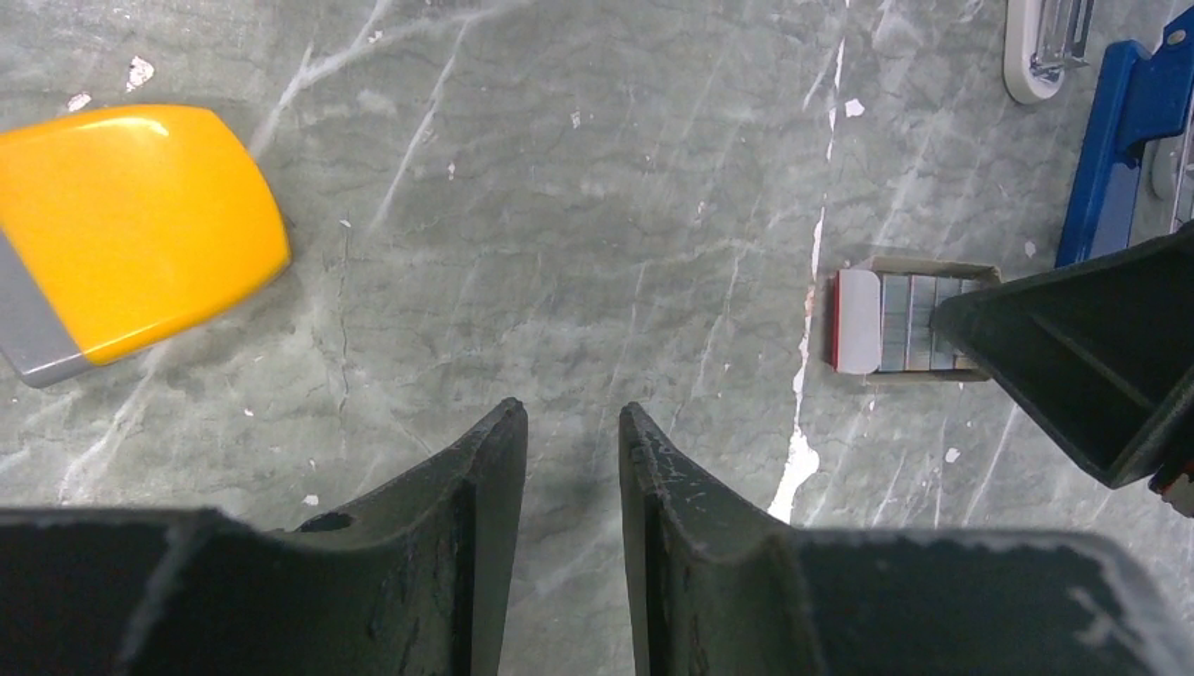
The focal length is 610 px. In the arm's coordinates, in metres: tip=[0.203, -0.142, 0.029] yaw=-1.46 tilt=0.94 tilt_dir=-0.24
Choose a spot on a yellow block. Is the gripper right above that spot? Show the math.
Yellow block: pixel (142, 228)
Going straight down, the gripper lands at: (537, 401)
Gap right in the picture ≈ -0.087 m
Gap up in the picture ≈ 0.039 m
Picture right, in the arm's axes = (cos(yaw), sin(yaw)) = (cos(-1.46), sin(-1.46)) = (0.111, -0.994)
Picture up, in the arm's axes = (-sin(yaw), cos(yaw)) = (0.994, 0.111)
Move = gap right * picture right + gap up * picture up = -0.087 * (0.111, -0.994) + 0.039 * (0.994, 0.111) = (0.029, 0.091) m
Target = tip + move = (0.203, -0.142) + (0.029, 0.091) = (0.232, -0.051) m
Length of the move = sqrt(0.029^2 + 0.091^2) = 0.096 m
Lined up (within 0.02 m)? 0.096 >= 0.02, so no
